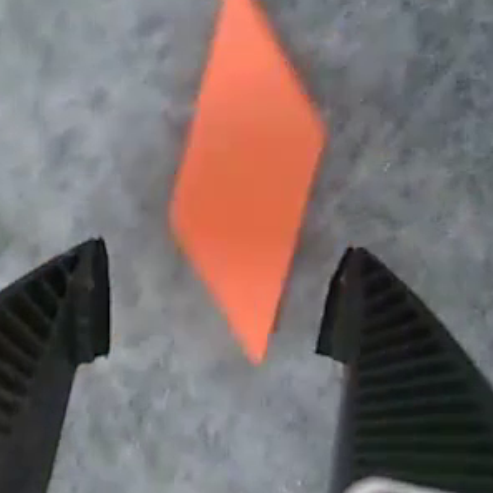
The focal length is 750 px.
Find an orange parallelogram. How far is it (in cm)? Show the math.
Position in the image: (248, 165)
Edge pixels: (185, 153), (312, 186)
Size in pixels = √((312 - 185)² + (186 - 153)²) = 131 px
Physical size ≈ 2.6 cm
Depth = focal length × physical size / size in pixels = 750 × 2.6 / 131 = 14.9 cm
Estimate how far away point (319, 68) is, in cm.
15.3
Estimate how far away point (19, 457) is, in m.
0.09
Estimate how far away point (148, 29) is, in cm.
15.1
